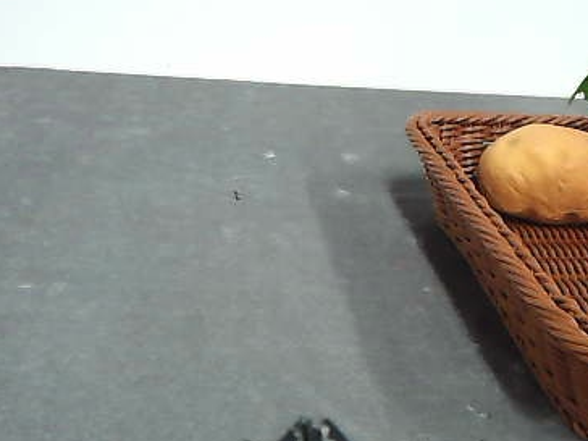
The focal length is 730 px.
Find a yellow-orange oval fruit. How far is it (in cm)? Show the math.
Location: (545, 173)
Edge pixels: (542, 221), (566, 129)
Apparent size = √((566 − 542)² + (221 − 129)²) = 95 px
Physical size ≈ 5.9 cm
Distance = focal length × physical size / apparent size = 730 × 5.9 / 95 = 45.3 cm
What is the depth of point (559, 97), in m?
0.80
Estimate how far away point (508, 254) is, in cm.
32.3
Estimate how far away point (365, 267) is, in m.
0.43
